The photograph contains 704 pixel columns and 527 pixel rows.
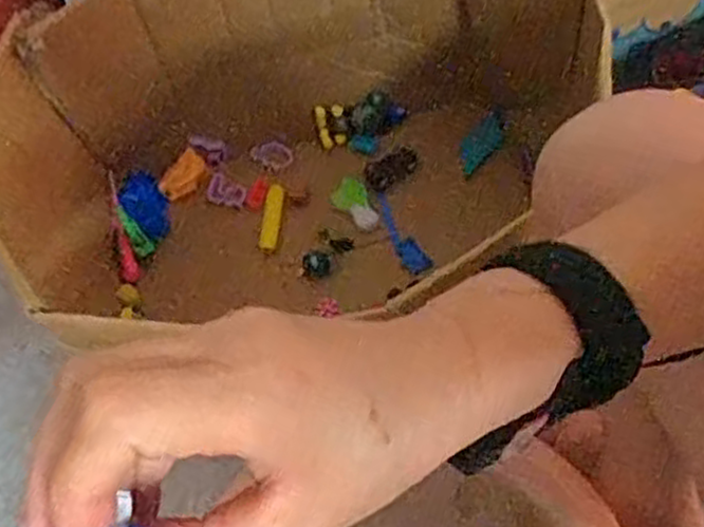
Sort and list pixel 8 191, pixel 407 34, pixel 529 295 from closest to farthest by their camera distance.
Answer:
pixel 529 295
pixel 8 191
pixel 407 34

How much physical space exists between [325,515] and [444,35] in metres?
0.73

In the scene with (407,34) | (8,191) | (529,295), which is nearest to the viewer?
(529,295)

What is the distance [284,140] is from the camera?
3.283 feet

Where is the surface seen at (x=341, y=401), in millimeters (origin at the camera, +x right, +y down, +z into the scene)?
(-2, 37, 216)

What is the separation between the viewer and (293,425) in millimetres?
208

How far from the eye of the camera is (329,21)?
0.89 metres

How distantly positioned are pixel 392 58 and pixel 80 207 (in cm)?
38.5

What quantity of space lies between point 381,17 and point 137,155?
318 mm

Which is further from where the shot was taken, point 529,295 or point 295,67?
point 295,67

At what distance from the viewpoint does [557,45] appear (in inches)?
32.41

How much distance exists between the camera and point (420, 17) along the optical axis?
2.826 feet

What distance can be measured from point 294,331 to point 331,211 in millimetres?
716

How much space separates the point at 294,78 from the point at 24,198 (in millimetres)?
328

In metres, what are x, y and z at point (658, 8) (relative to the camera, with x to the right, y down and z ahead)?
(0.370, -0.308, 0.930)

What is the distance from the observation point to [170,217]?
0.95 metres

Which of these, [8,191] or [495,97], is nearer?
[8,191]

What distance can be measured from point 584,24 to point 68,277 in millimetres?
591

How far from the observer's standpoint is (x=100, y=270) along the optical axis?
34.71 inches

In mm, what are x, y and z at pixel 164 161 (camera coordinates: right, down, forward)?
(-217, -121, 942)

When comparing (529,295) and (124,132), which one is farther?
(124,132)

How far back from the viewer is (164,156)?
94.2 cm

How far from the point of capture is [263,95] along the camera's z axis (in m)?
0.94
